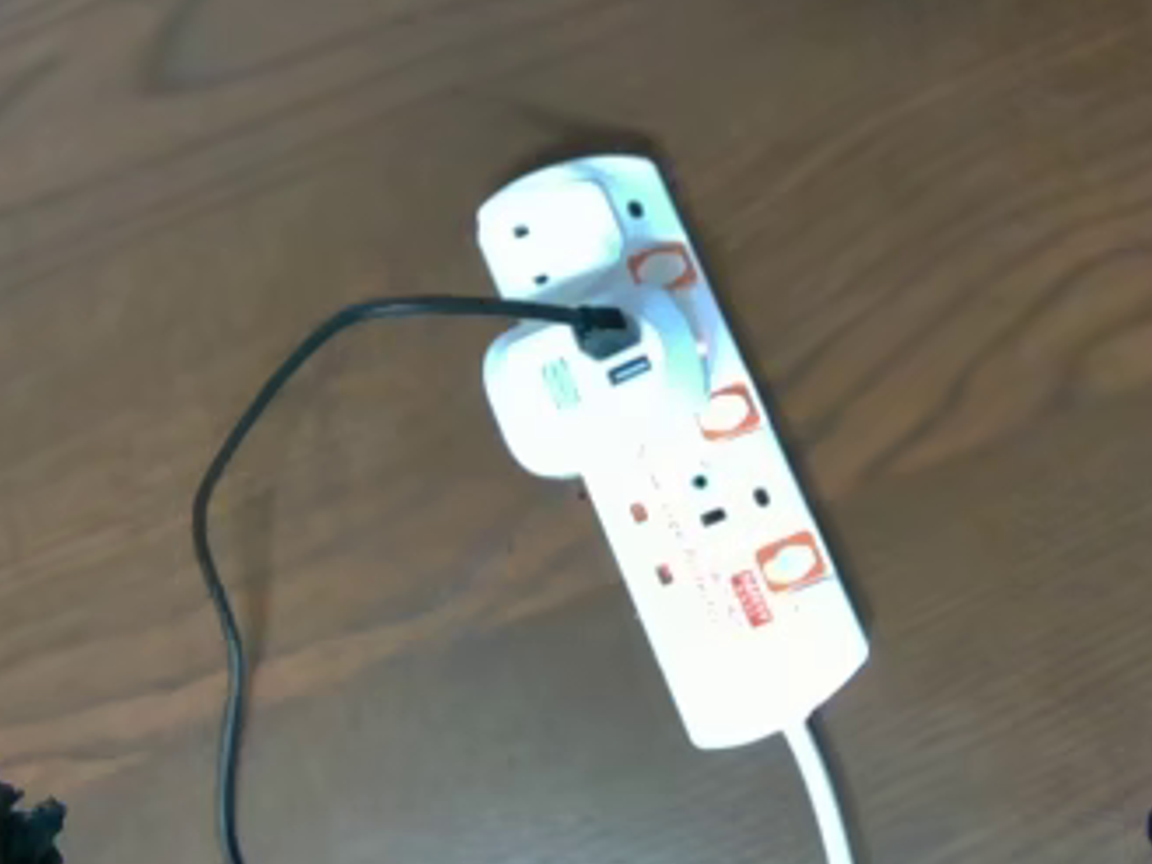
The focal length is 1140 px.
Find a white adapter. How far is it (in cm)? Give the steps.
Position in the image: (639, 418)
Edge pixels: (524, 176), (773, 731)
Size in the image = sqrt((773 - 524)**2 + (731 - 176)**2) = 608 px
Actual size ~ 20.7 cm
Depth = focal length * actual size / size in the image = 1140 * 20.7 / 608 = 38.8 cm
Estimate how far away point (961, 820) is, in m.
0.378
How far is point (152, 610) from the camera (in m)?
0.438
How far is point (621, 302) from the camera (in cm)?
36.4
